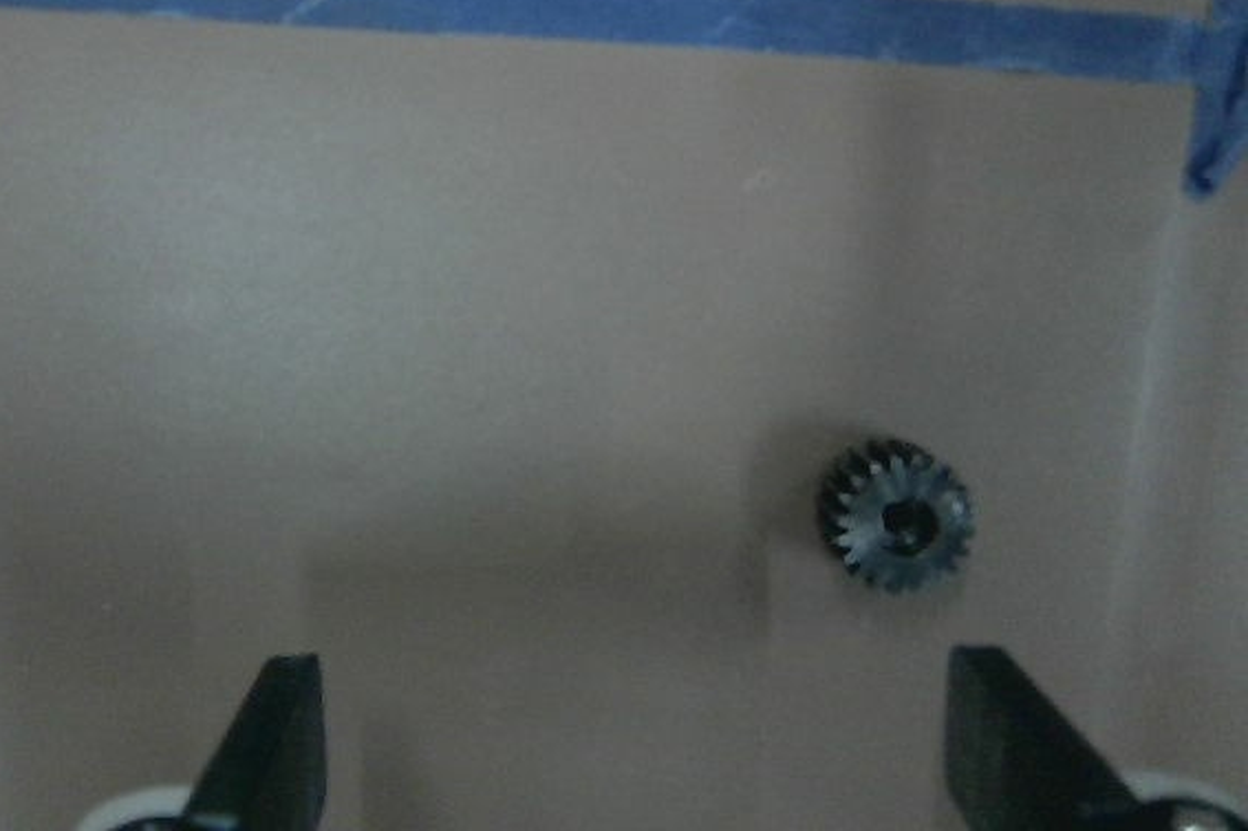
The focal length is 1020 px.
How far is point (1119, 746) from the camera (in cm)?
16.9
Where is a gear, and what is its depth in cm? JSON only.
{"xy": [891, 505], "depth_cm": 15.7}
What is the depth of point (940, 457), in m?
0.163
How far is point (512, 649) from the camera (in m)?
0.166
